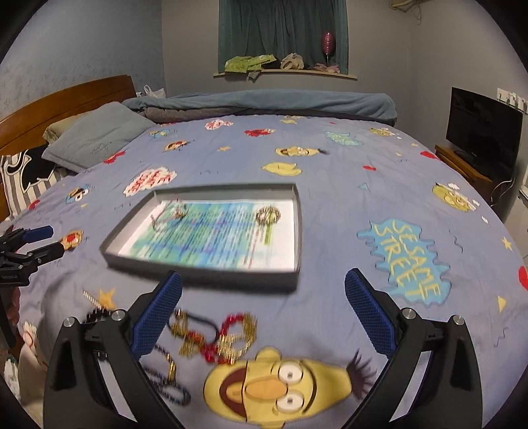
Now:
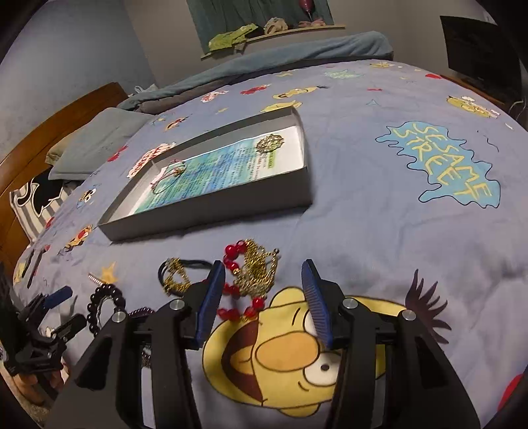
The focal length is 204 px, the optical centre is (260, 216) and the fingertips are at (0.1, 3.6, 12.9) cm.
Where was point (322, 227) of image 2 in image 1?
[300, 314]
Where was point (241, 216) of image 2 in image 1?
[237, 286]
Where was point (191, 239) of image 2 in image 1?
[195, 295]
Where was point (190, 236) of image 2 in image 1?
[194, 291]
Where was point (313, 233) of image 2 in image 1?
[293, 317]
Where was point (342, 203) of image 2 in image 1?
[318, 297]
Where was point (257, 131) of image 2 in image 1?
[258, 196]
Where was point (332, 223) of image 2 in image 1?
[307, 312]
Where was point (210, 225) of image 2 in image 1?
[212, 287]
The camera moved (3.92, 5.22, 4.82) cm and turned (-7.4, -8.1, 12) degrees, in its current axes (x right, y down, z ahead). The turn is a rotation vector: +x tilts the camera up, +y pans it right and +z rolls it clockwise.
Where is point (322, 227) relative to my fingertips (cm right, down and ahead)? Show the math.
Match in image 1: (300, 314)
Lens distortion: too large to triangulate
Estimated depth ≈ 13.9 cm
Right of the camera = (x - centre x) × depth / focal length = (322 - 260) × 13.9 / 204 = 4.2 cm
Down from the camera = (y - centre y) × depth / focal length = (227 - 216) × 13.9 / 204 = 0.7 cm
Offset = (right, down, depth) - fingertips = (4.2, 0.7, 13.9) - (0.1, 3.6, 12.9) = (4.1, -2.9, 1.0) cm
Is that point where the fingertips would close? no
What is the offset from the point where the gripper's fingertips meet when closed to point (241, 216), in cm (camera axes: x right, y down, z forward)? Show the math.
Match in image 1: (237, 286)
Lens distortion: too large to triangulate
Estimated depth ≈ 17.8 cm
Right of the camera = (x - centre x) × depth / focal length = (241 - 260) × 17.8 / 204 = -1.7 cm
Down from the camera = (y - centre y) × depth / focal length = (216 - 216) × 17.8 / 204 = 0.0 cm
Offset = (right, down, depth) - fingertips = (-1.7, 0.0, 17.8) - (0.1, 3.6, 12.9) = (-1.8, -3.6, 4.9) cm
Is that point where the fingertips would close? no
